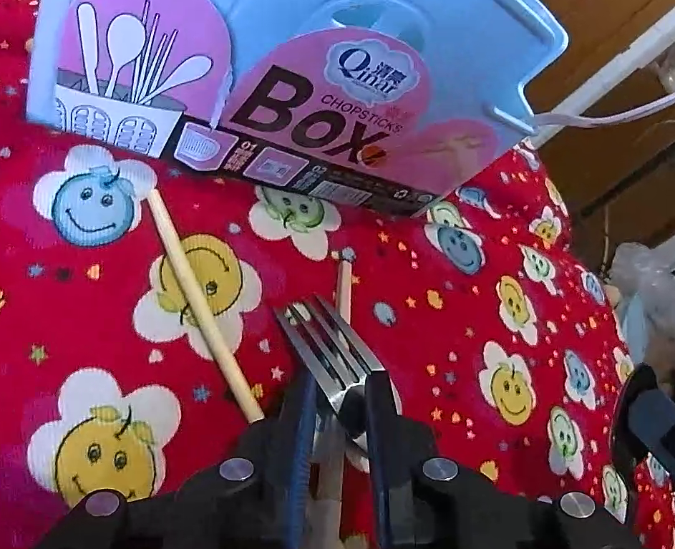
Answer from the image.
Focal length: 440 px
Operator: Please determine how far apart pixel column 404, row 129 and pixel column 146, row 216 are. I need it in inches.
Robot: 4 in
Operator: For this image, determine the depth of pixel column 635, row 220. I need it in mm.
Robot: 718 mm
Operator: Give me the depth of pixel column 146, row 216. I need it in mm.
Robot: 126 mm
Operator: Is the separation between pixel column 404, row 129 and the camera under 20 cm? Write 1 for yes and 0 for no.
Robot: 1
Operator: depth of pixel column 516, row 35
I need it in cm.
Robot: 11 cm
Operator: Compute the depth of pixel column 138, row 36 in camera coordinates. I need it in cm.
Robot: 10 cm
